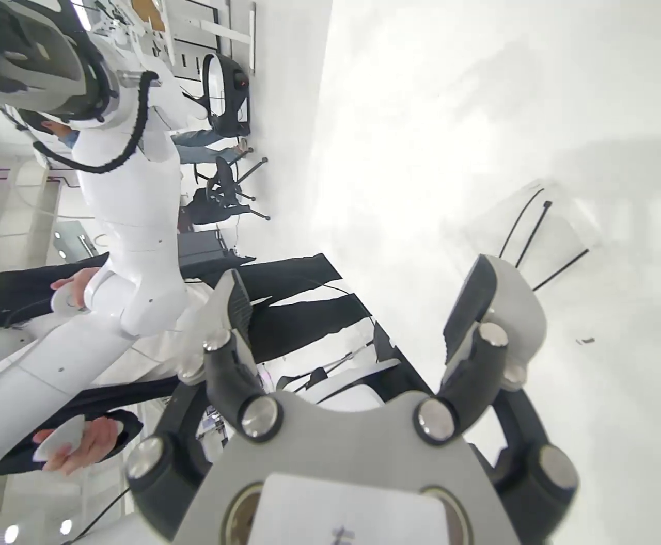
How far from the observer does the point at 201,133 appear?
96.71 inches

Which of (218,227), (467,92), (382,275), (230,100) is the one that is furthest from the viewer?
(218,227)

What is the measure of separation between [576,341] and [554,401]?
0.217 feet

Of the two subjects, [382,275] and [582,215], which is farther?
[382,275]

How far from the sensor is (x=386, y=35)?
0.273m

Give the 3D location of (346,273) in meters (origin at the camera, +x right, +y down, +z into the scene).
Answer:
(-0.008, 0.035, 0.438)

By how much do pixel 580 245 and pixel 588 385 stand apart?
4.62 inches

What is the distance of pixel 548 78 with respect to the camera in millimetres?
173

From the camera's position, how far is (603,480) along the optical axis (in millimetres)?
193

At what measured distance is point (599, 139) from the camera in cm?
15.9

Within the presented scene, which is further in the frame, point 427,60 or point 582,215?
point 427,60

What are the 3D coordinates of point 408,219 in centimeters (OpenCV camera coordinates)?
(7.5, -4.7, 30.0)

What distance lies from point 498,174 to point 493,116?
0.165 feet

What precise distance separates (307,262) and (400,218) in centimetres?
73.6

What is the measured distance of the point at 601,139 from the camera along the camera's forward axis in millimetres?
158

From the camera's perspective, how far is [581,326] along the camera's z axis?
18.6 cm

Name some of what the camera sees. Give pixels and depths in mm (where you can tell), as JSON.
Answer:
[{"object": "small dark scrap", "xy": [585, 341], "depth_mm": 186}, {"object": "zip ties", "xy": [532, 234]}, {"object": "clear film", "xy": [574, 217]}]

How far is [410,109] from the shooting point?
0.873 feet
